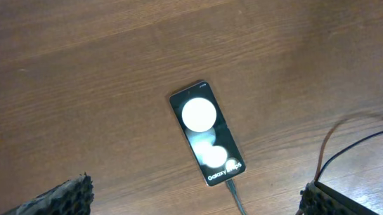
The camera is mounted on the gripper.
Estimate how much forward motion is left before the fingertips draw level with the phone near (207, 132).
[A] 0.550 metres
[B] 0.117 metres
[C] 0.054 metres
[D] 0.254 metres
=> [D]
